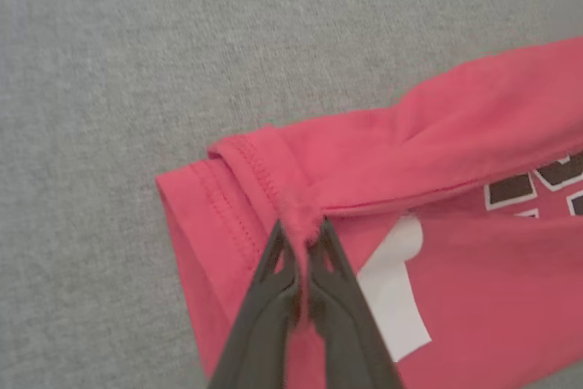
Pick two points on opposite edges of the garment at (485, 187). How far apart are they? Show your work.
True size ≈ 14.4 cm
Edge pixels: (448, 71), (545, 374)
Size in the image = √((545 - 448)² + (374 - 71)²) = 318 px
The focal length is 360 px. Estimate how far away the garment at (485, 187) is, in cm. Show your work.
Distance from the camera = focal length · true size / size in the image = 360 · 14.4 / 318 = 16.3 cm
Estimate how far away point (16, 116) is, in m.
0.127
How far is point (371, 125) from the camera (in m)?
0.147
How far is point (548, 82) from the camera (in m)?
0.168
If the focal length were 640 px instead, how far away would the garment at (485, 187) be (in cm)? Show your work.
Distance from the camera = focal length · true size / size in the image = 640 · 14.4 / 318 = 29.0 cm
